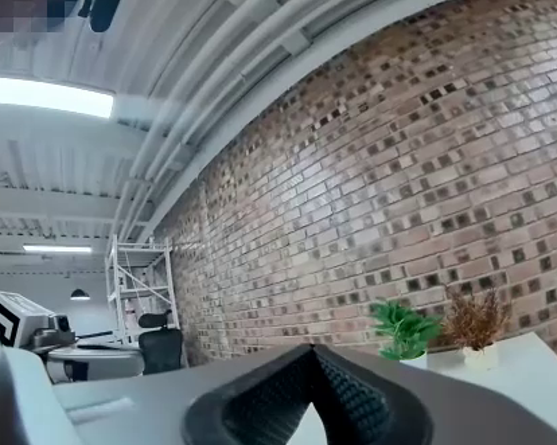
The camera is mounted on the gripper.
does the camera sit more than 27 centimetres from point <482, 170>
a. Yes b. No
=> a
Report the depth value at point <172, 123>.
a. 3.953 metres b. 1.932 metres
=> b
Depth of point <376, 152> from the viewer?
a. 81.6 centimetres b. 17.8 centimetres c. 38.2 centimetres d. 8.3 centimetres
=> a
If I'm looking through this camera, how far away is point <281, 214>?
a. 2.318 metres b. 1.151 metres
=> b
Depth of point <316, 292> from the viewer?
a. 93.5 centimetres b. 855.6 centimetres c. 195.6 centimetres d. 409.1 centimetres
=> a
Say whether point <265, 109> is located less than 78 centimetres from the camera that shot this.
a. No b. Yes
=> a
